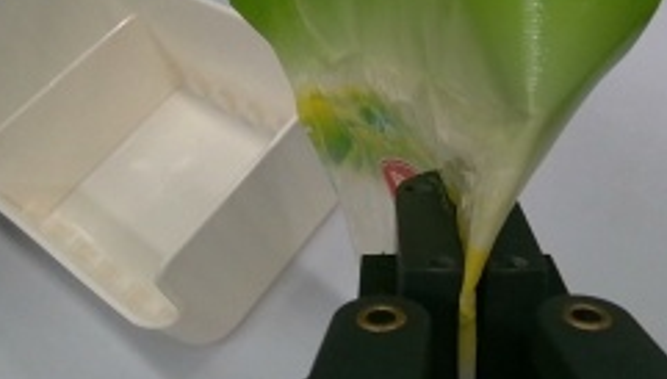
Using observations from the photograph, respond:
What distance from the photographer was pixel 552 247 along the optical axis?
0.290 meters

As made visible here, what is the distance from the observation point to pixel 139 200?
0.383 metres

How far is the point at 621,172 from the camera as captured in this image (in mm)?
300

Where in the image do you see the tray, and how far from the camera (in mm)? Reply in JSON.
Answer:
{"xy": [37, 51], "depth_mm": 405}

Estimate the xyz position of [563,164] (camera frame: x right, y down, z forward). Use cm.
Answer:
(12.5, -1.4, 31.4)

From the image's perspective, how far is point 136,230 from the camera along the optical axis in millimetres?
371

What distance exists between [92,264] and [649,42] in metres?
0.345

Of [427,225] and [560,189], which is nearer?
[427,225]

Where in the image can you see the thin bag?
[480,26]

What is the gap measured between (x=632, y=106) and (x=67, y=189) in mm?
341

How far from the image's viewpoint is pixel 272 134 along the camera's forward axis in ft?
1.244

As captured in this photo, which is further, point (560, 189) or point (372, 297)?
point (560, 189)

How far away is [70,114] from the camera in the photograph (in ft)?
1.236

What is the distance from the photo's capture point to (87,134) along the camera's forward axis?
1.278ft

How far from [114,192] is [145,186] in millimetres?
20

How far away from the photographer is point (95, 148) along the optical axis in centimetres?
39.8

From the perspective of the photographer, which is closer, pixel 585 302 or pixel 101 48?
pixel 585 302

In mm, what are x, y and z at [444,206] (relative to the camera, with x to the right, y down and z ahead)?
(18, 3, 97)

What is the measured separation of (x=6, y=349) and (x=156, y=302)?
0.325 feet
